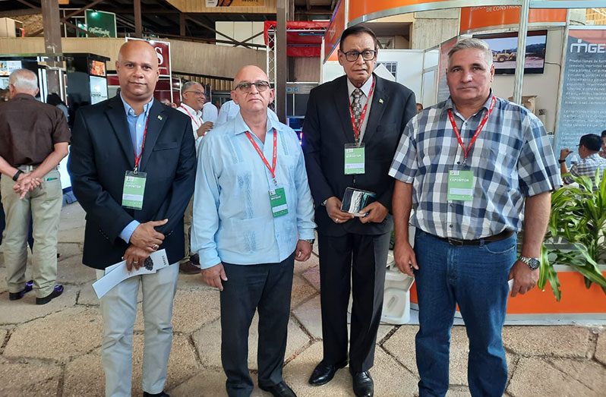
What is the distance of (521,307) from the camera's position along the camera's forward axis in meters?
2.92

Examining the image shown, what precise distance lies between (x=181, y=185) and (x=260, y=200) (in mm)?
373

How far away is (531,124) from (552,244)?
1846mm

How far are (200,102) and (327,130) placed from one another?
9.68 ft

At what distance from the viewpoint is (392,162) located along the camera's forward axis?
1897mm

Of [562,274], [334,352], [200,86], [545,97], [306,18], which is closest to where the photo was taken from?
[334,352]

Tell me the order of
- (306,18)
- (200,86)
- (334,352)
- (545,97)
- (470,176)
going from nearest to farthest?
(470,176) → (334,352) → (200,86) → (545,97) → (306,18)

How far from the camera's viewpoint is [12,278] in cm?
333

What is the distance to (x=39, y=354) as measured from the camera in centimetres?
256

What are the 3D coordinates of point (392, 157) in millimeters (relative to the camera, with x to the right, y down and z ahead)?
(432, -199, 2012)

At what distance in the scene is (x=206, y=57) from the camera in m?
13.0

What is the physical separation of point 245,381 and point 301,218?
33.1 inches

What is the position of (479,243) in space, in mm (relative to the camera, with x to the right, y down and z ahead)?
(723, 183, 1700)

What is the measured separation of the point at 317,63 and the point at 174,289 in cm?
966

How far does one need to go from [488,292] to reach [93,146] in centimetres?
175

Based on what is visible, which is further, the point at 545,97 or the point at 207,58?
the point at 207,58

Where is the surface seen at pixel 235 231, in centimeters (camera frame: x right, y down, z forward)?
(-30, 15, 185)

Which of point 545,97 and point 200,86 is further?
point 545,97

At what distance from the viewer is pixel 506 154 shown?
163 cm

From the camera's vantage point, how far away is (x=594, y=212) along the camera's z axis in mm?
2875

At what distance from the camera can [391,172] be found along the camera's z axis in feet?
6.09

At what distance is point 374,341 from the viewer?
217cm

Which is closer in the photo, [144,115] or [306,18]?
[144,115]
